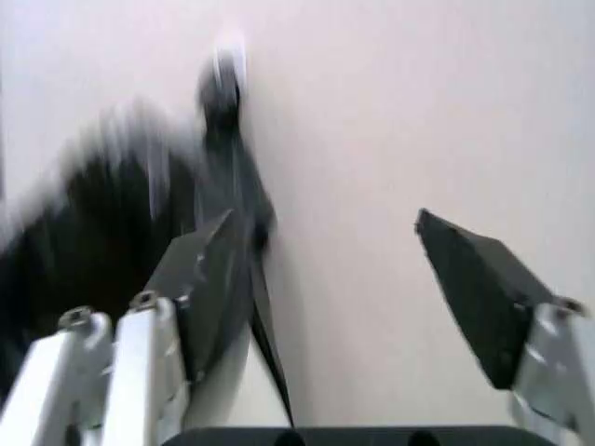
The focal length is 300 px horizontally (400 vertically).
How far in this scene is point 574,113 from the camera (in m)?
0.28

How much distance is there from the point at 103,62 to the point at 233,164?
347mm

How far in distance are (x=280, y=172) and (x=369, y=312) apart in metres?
0.17

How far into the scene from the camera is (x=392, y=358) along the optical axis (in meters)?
0.35

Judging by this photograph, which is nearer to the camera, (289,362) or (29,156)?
(289,362)

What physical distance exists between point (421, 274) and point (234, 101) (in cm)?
28.5

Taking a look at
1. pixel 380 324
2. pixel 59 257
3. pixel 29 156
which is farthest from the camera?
pixel 29 156

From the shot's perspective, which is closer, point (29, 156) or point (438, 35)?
point (438, 35)

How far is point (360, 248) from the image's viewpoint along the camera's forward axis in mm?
362

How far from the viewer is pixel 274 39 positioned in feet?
1.33

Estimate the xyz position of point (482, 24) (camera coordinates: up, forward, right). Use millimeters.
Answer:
(153, 309, 190)

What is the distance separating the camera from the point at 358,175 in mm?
362

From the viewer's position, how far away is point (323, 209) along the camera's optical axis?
1.246 feet

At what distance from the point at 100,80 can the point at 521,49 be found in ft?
2.09

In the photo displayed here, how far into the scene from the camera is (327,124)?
0.38 metres

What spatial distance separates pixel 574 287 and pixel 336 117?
0.887 ft

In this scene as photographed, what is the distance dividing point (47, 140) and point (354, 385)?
689 mm

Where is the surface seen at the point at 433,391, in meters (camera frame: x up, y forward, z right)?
(-0.140, 0.332, 0.150)

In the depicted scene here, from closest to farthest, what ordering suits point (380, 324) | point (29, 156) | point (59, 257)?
point (59, 257) → point (380, 324) → point (29, 156)

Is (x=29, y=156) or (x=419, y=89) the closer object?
(x=419, y=89)

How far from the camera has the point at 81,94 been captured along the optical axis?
56.5cm

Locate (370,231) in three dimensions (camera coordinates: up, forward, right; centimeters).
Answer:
(-0.8, 35.7, 8.6)

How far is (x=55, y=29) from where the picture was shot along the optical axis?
1.949 feet
